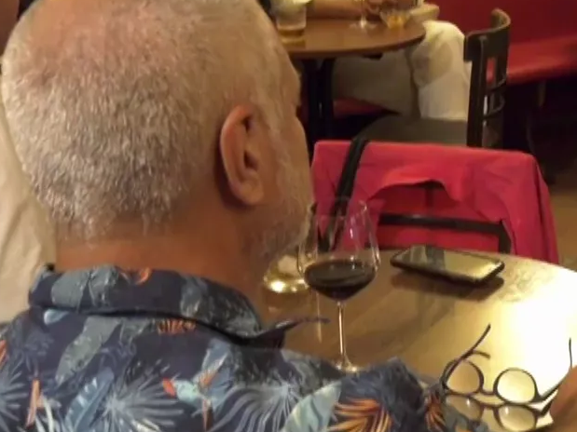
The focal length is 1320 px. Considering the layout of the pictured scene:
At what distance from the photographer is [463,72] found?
450cm

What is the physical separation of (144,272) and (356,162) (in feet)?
4.35

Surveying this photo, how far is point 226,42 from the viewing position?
112cm

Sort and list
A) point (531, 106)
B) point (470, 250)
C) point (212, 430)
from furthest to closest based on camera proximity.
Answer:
point (531, 106) → point (470, 250) → point (212, 430)

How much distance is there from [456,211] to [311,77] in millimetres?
1887

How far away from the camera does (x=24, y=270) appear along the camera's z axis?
1.76m

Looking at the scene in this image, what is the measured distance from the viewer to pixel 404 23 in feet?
13.6

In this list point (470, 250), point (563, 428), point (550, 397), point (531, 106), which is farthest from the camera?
point (531, 106)

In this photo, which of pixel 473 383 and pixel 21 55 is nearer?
pixel 21 55

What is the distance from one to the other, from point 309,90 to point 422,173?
1886 mm

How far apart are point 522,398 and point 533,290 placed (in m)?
0.36

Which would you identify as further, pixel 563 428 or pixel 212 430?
pixel 563 428

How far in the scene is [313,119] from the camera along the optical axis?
13.9ft

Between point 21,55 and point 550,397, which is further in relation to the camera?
point 550,397

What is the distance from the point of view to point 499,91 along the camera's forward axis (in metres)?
3.70

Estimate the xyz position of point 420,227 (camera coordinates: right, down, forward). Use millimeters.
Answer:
(237, 22, 2375)

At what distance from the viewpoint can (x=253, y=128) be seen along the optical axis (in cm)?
114

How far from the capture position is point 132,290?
1092 millimetres

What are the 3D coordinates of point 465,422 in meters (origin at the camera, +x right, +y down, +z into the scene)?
(0.14, 0.17, 1.08)

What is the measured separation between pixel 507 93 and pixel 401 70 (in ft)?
2.25

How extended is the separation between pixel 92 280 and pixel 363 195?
4.36 ft

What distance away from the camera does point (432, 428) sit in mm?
1041

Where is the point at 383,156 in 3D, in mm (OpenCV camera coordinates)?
(172, -107, 2407)
